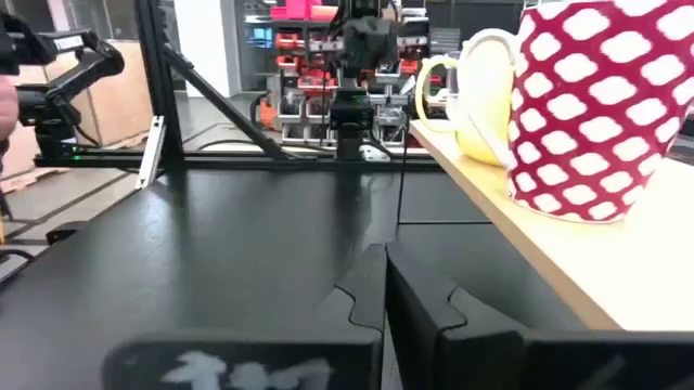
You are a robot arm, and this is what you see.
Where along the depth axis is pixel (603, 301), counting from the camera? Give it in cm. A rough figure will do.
13
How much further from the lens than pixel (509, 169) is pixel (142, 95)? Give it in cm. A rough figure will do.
339
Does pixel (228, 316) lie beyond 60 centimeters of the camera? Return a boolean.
False
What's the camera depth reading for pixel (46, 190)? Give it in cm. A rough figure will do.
267
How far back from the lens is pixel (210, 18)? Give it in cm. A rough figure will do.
402
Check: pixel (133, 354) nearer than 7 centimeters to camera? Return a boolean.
True
